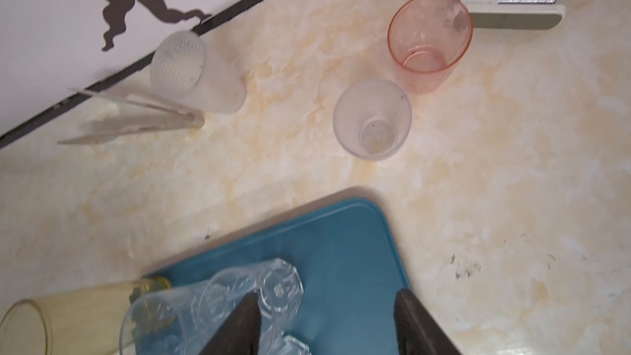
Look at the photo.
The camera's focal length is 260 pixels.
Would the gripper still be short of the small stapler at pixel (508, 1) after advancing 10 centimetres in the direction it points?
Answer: yes
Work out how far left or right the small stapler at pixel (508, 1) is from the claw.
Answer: right 19.0 centimetres
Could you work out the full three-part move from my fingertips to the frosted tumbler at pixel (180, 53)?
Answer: left 17.4 centimetres; up 5.9 centimetres; forward 25.6 centimetres
